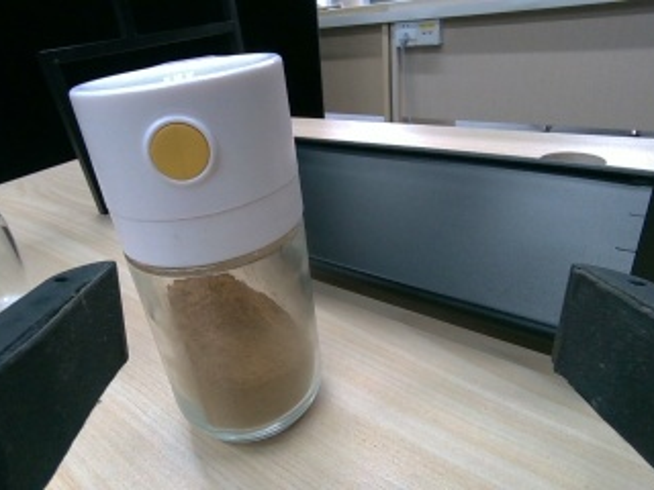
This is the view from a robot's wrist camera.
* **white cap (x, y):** (215, 254)
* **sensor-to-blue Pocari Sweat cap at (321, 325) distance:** not found
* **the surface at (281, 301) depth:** 13.5 centimeters
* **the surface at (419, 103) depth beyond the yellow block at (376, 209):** not in this picture
